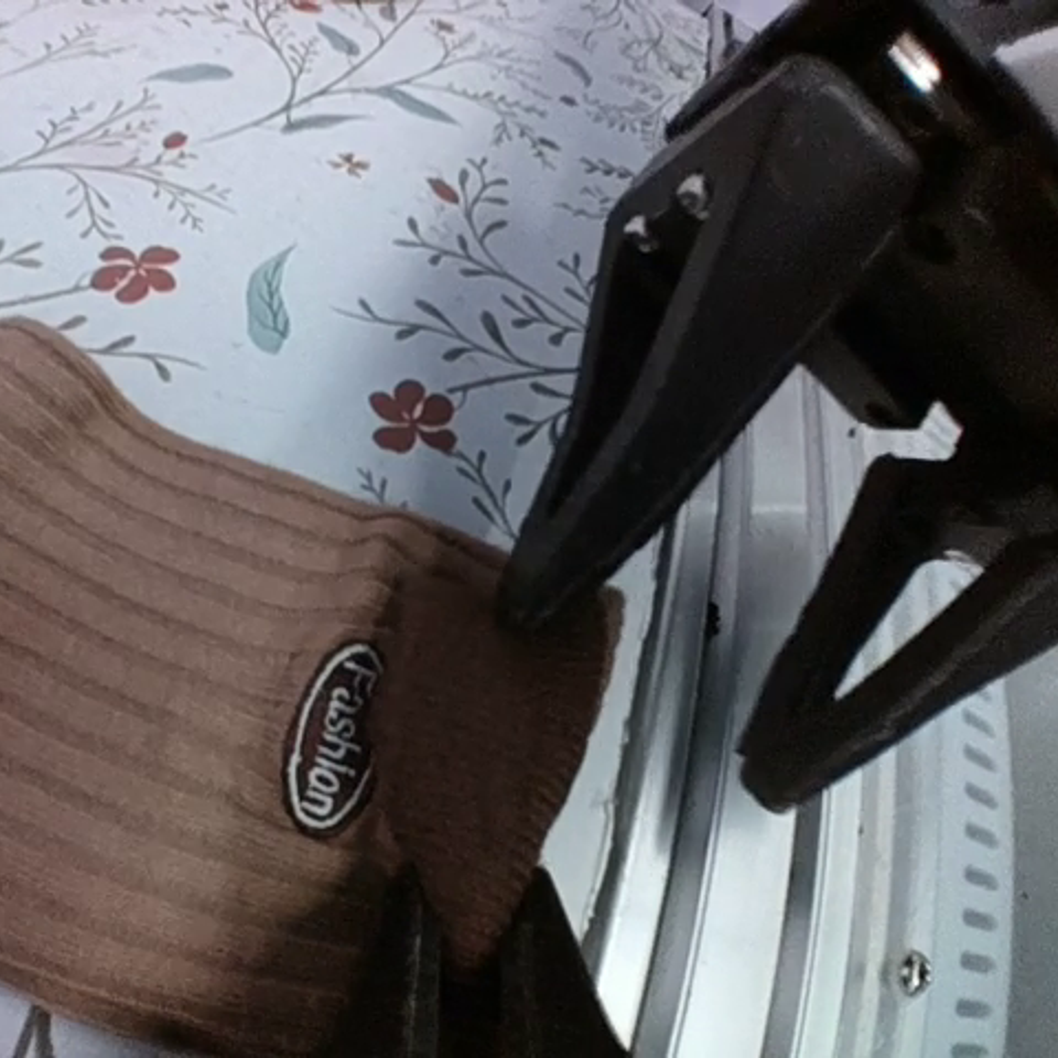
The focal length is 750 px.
**Question:** Do you know how wide the oval brown badge at (327, 750) is (cm)? Just the number.
**Answer:** 1.1

**Question:** how far away is the fabric at (106, 671) from the camera in this shot
(in cm) Just the number.
**Answer:** 8.9

**Question:** From where this photo was taken, how far away is the oval brown badge at (327, 750) (cm)? Just the number.
**Answer:** 9.4

**Question:** What is the true 3D distance from the fabric at (106, 671) to the oval brown badge at (327, 750) (cm)? Just the number.
**Answer:** 3.1

